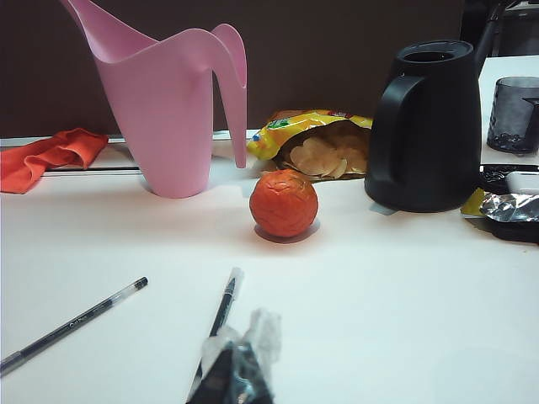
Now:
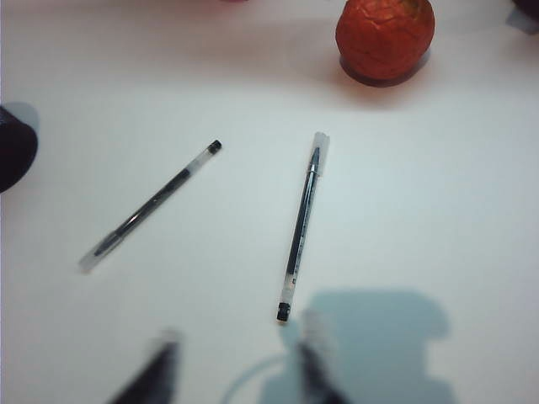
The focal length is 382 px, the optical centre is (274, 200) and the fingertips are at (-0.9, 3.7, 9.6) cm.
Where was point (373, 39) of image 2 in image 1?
[275, 201]
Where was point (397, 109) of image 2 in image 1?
[296, 256]
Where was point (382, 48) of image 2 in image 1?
[281, 207]
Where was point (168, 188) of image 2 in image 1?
[87, 314]
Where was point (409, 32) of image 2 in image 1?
[299, 197]
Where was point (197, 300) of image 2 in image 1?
out of view
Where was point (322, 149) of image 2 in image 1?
[237, 279]
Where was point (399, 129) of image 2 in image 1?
[299, 267]
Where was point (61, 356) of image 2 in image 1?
out of view
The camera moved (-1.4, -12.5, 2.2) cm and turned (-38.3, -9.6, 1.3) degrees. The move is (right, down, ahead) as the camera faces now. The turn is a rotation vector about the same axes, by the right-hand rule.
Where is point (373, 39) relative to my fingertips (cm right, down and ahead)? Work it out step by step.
Match in image 1: (275, 201)
Lens distortion: small
Corrected for the turn = (275, 201) rotated by (38.3, 9.6, -1.3) degrees = (348, -105)
Parallax in y = -105 - 39 = -144 px
Pixels from centre = -105 - 200 = -305 px
Depth = (focal length × move down - pixels from centre × move ahead) / parallax = (382 × (-12.5) - (-305) × 2.2) / (-144) = (-4775 - (-671)) / (-144) = -4104 / (-144) = 28.5 cm
Right of the camera = (x - centre x) × depth / focal length = (373 - 274) × 28.5 / 382 = 7.4 cm
Down from the camera = (y - centre y) × depth / focal length = (39 - 200) × 28.5 / 382 = -12.0 cm
Offset = (right, down, depth) - fingertips = (7.4, -12.0, 28.5) - (-0.9, 3.7, 9.6) = (8.3, -15.7, 18.9) cm
If I closed now, would that point be between the fingertips? no
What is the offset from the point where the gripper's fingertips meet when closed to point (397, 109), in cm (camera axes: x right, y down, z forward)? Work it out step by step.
Match in image 1: (296, 256)
Lens distortion: small
Corrected for the turn = (296, 256) rotated by (38.3, 9.6, -1.3) degrees = (370, -25)
Parallax in y = -25 - 109 = -134 px
Pixels from centre = -25 - 200 = -225 px
Depth = (focal length × move down - pixels from centre × move ahead) / parallax = (382 × (-12.5) - (-225) × 2.2) / (-134) = (-4775 - (-495)) / (-134) = -4280 / (-134) = 31.9 cm
Right of the camera = (x - centre x) × depth / focal length = (397 - 274) × 31.9 / 382 = 10.3 cm
Down from the camera = (y - centre y) × depth / focal length = (109 - 200) × 31.9 / 382 = -7.6 cm
Offset = (right, down, depth) - fingertips = (10.3, -7.6, 31.9) - (-0.9, 3.7, 9.6) = (11.2, -11.3, 22.3) cm
If I closed now, would that point be between the fingertips? no
